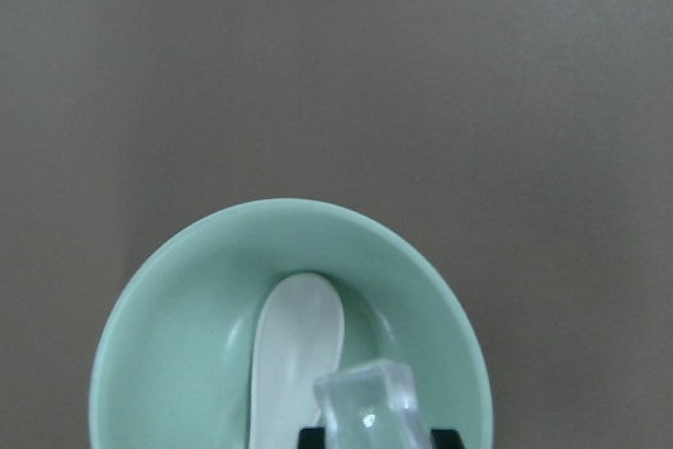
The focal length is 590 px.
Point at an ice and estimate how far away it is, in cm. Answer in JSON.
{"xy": [371, 407], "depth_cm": 16.1}
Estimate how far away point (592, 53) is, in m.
0.25
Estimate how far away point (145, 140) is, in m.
0.28
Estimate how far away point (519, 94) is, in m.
0.25
